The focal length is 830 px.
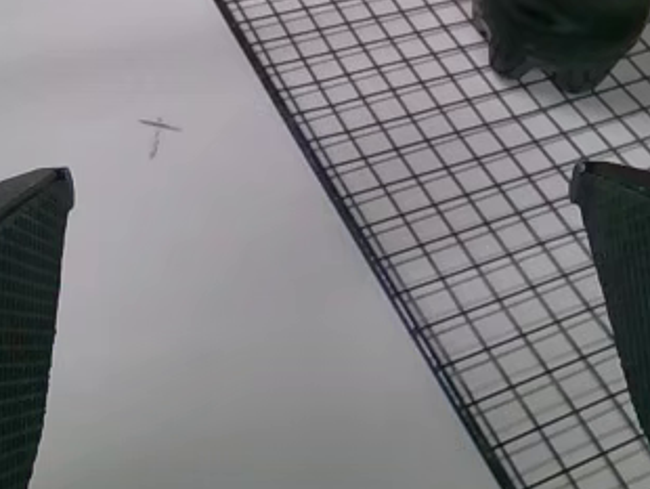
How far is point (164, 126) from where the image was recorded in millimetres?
275

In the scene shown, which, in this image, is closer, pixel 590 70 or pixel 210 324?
pixel 210 324

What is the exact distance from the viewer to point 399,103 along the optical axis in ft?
0.980

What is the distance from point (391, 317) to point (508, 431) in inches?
1.72

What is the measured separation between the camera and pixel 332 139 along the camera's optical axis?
0.284m

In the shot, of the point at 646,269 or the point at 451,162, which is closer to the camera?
the point at 646,269

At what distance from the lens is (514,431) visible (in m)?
0.235

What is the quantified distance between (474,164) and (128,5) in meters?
0.143

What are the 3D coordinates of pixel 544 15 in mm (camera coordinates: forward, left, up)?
(288, -76, 79)

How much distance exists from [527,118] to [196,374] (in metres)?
0.154

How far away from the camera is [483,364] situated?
24.5 centimetres

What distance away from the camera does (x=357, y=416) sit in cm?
23.0

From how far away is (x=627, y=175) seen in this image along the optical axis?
0.099 m

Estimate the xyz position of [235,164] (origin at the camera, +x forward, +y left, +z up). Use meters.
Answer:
(0.271, 0.029, 0.027)

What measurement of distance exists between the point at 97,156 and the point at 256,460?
11.0 centimetres

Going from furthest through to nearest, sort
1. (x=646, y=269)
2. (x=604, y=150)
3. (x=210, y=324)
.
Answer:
(x=604, y=150) > (x=210, y=324) > (x=646, y=269)

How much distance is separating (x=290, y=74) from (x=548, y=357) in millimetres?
130

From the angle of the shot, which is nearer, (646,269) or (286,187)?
(646,269)

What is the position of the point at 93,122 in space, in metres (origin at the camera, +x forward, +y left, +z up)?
(0.272, 0.078, 0.041)

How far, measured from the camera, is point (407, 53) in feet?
1.030

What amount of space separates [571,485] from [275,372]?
0.082 metres

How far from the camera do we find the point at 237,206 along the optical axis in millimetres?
262

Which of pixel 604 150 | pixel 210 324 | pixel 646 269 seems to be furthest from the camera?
pixel 604 150
